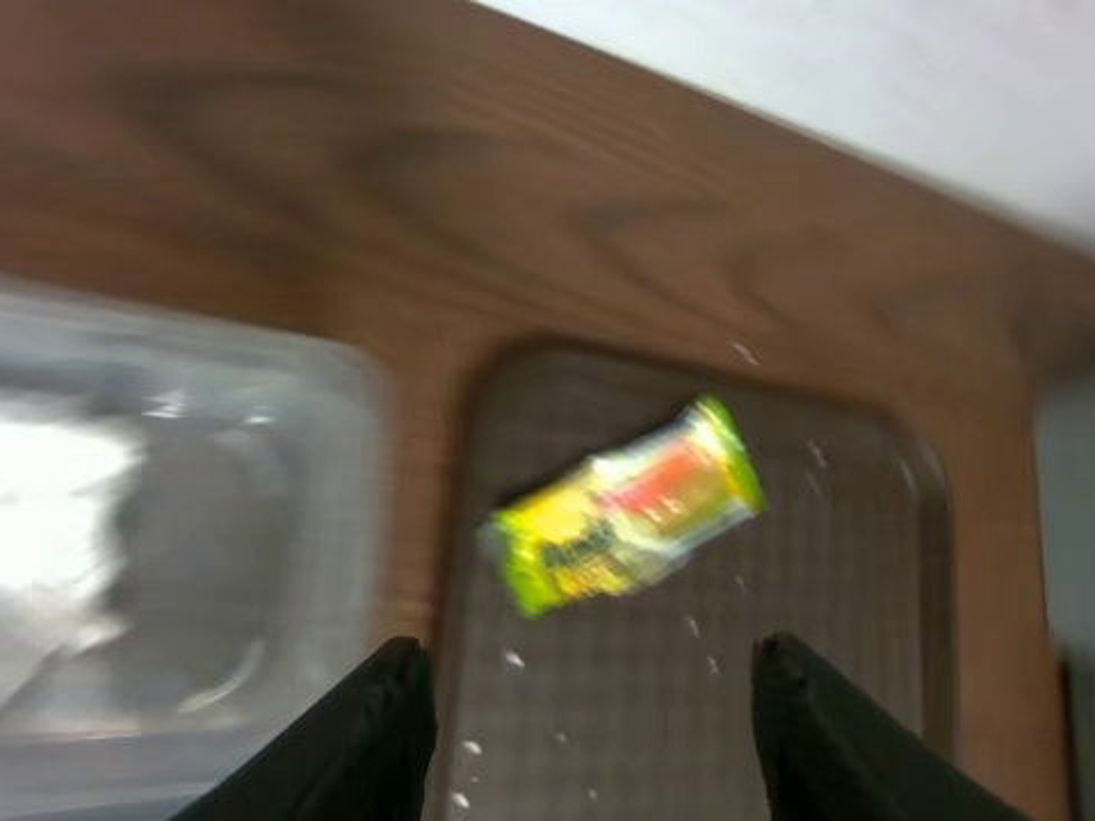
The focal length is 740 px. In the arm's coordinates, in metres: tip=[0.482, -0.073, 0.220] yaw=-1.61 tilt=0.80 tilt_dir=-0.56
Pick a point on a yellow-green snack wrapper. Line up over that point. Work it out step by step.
Yellow-green snack wrapper: pixel (603, 534)
Spot straight below the gripper: (322, 602)
Offset right in the picture ≈ 0.120 m
Offset up in the picture ≈ 0.031 m
Picture right, in the arm's axes = (cos(yaw), sin(yaw)) = (cos(-1.61), sin(-1.61)) = (-0.039, -0.999)
Picture up, in the arm's axes = (-sin(yaw), cos(yaw)) = (0.999, -0.039)
Move = offset right * picture right + offset up * picture up = 0.120 * (-0.039, -0.999) + 0.031 * (0.999, -0.039) = (0.026, -0.121) m
Goal = tip + move = (0.482, -0.073) + (0.026, -0.121) = (0.508, -0.194) m
Distance to move = sqrt(0.026^2 + (-0.121)^2) = 0.124 m
Lined up to begin with (within 0.02 m)? 0.124 >= 0.02, so no
